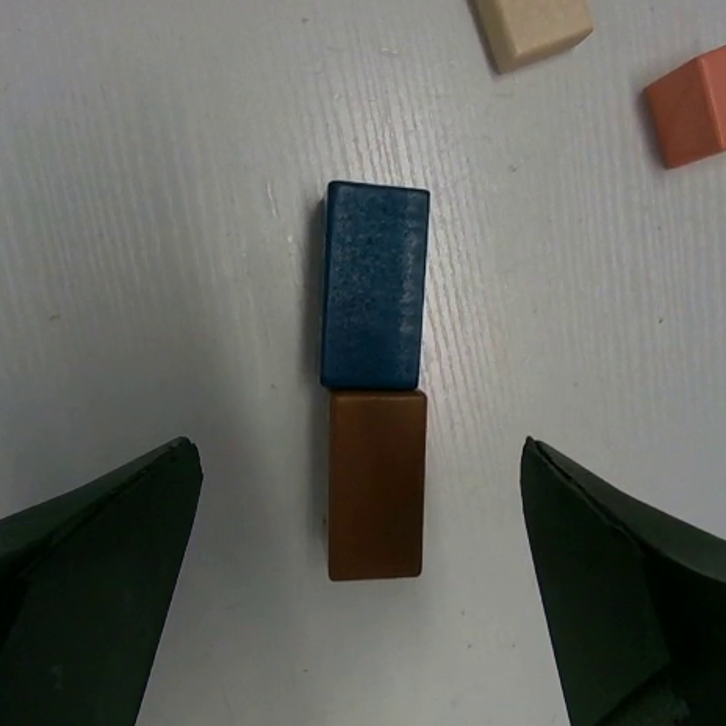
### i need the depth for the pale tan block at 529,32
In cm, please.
19.0 centimetres

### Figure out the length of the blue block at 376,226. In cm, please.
5.9 centimetres

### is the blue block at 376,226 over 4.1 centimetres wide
no

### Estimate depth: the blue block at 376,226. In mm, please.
177 millimetres

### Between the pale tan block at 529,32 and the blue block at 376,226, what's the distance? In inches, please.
3.2 inches

